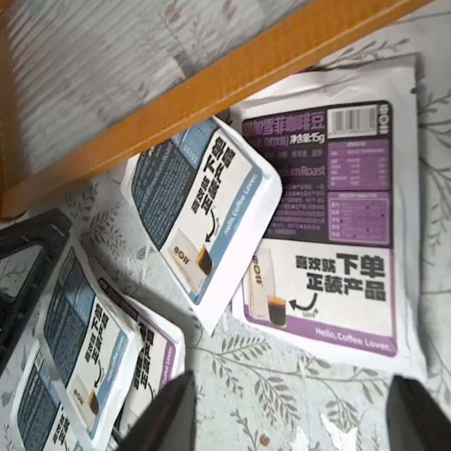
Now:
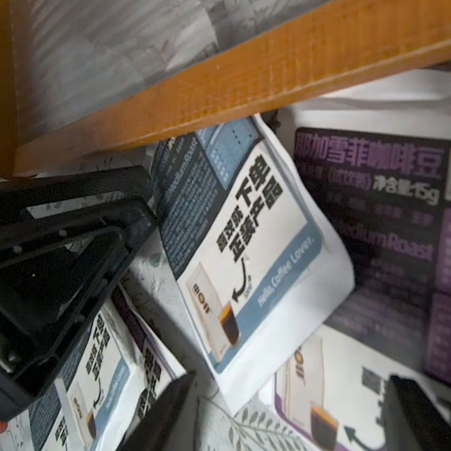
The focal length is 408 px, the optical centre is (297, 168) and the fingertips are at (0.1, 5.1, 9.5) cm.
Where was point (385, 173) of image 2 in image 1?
[295, 132]
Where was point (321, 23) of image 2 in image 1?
[250, 50]
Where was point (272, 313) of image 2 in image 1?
[235, 241]
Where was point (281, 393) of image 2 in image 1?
[248, 302]
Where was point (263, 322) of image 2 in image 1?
[230, 250]
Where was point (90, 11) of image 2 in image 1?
[75, 72]
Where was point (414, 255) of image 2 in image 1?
[315, 174]
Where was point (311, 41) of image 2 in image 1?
[245, 61]
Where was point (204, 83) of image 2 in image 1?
[178, 100]
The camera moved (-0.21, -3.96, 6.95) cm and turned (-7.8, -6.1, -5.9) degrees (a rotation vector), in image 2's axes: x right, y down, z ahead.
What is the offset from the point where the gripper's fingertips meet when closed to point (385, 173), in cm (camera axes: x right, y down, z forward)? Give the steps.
Same point in image 1: (295, 132)
Lens distortion: small
With the camera's turn undone = (295, 132) rotated by (7.8, 6.1, 5.9) degrees = (346, 77)
Disparity in y = 77 - 173 = -96 px
Pixels from centre = 77 - 168 = -91 px
Depth = (focal length * move down - pixels from centre * move ahead) / disparity = (408 * (-3.96) - (-91) * 6.95) / (-96) = (-1615.68 - (-632.45)) / (-96) = -983.23 / (-96) = 10.2 cm
Right of the camera = (x - centre x) * depth / focal length = (385 - 297) * 10.2 / 408 = 2.2 cm
Down from the camera = (y - centre y) * depth / focal length = (173 - 168) * 10.2 / 408 = 0.1 cm
From the fingertips = (right, down, depth) - fingertips = (2.2, 0.1, 10.2) - (0.1, 5.1, 9.5) = (2.1, -5.0, 0.7) cm
If I closed now, would that point be between the fingertips? no
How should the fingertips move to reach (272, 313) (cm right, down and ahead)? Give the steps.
Same point in image 1: (235, 241)
Lens distortion: small
With the camera's turn undone = (235, 241) rotated by (7.8, 6.1, 5.9) degrees = (275, 180)
Disparity in y = 180 - 313 = -133 px
Pixels from centre = 180 - 168 = 12 px
Depth = (focal length * move down - pixels from centre * move ahead) / disparity = (408 * (-3.96) - 12 * 6.95) / (-133) = (-1615.68 - 83.4) / (-133) = -1699.08 / (-133) = 12.8 cm
Right of the camera ~ -0.8 cm
Down from the camera ~ 4.2 cm
From the fingertips = (right, down, depth) - fingertips = (-0.8, 4.2, 12.8) - (0.1, 5.1, 9.5) = (-0.9, -0.9, 3.3) cm
If I closed now, would that point be between the fingertips? no
